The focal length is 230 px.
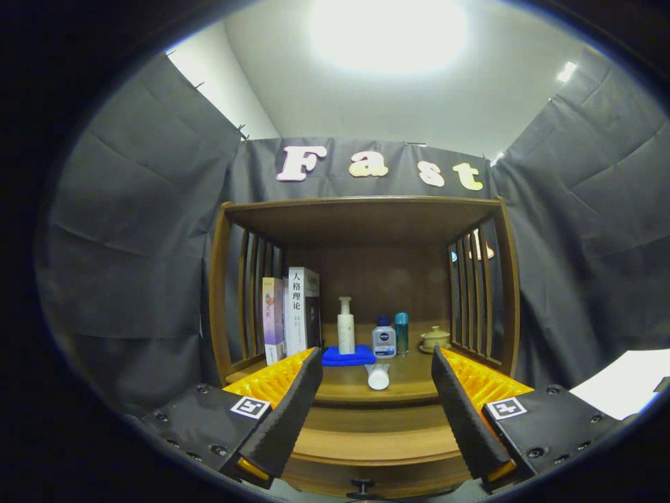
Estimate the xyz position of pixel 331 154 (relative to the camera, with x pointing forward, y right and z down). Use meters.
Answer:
(1.403, -0.055, -0.734)

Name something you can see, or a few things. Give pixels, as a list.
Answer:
- white sheet (629, 385)
- drawer (378, 448)

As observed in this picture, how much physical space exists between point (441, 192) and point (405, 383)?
130.8cm

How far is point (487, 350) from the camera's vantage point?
0.36 m

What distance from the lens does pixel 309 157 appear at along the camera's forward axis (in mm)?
1371

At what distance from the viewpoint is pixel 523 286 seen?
86.1cm

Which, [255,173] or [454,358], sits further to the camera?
[255,173]

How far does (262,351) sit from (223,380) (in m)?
0.18

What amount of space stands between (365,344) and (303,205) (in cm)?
49.7

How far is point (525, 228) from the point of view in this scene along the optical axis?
3.246ft

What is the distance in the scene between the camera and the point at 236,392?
0.272 ft

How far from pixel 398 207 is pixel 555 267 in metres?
1.01

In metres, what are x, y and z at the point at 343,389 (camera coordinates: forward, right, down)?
(0.343, 0.000, 0.283)

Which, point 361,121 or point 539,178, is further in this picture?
point 361,121

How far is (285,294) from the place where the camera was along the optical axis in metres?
0.55

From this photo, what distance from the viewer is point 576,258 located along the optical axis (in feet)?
1.98

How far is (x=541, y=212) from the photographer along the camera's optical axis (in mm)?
884

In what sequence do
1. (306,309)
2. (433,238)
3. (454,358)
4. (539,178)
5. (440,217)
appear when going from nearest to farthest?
1. (454,358)
2. (440,217)
3. (306,309)
4. (433,238)
5. (539,178)
